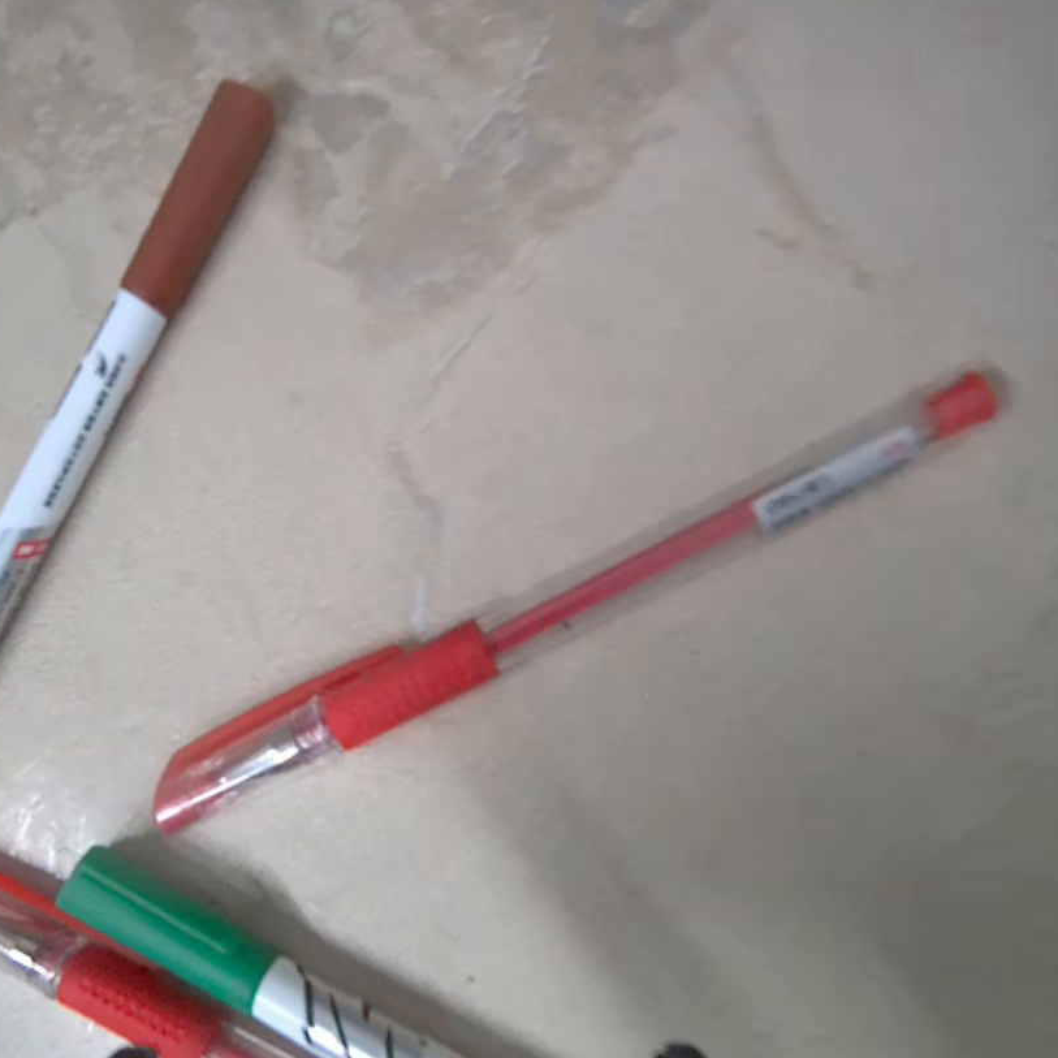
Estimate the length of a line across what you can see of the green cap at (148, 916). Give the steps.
Physical span ≈ 3.8 cm
Opposite edges: (73, 873), (260, 981)
Apparent span = √((260 - 73)² + (981 - 873)²) = 216 px
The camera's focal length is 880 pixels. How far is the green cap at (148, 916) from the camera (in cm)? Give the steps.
Depth = focal length × physical span / apparent span = 880 × 3.8 / 216 = 15.5 cm
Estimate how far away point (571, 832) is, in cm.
14.9
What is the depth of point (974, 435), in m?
0.14
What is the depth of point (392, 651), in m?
0.15
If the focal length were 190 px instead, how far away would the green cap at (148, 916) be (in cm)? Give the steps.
Depth = focal length × physical span / apparent span = 190 × 3.8 / 216 = 3.3 cm
